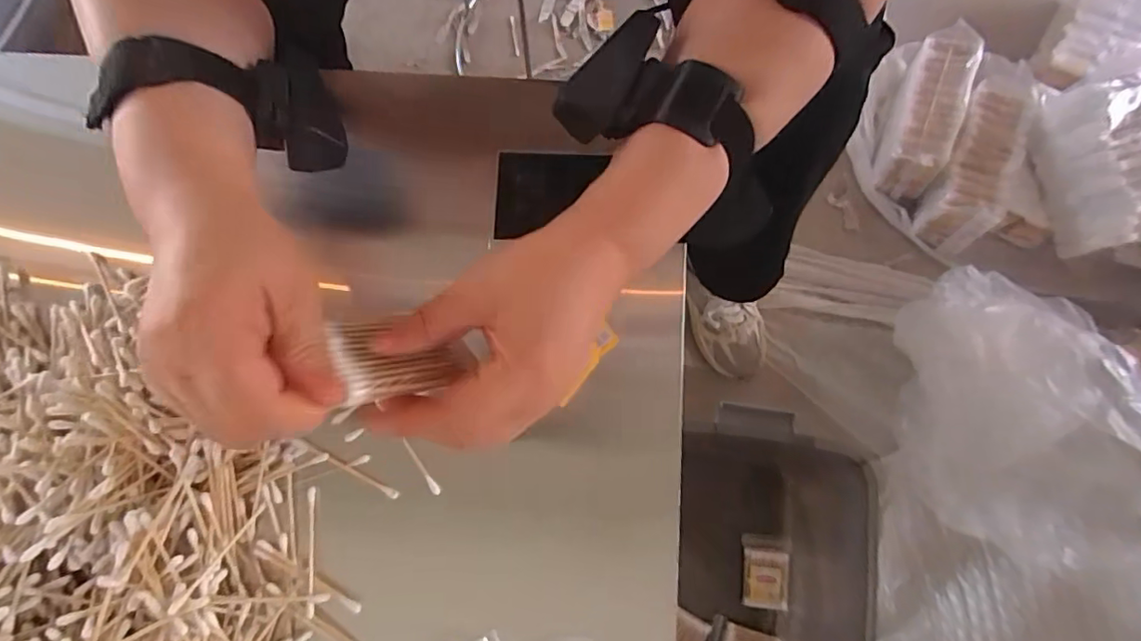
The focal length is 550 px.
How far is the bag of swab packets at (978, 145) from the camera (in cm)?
79.5
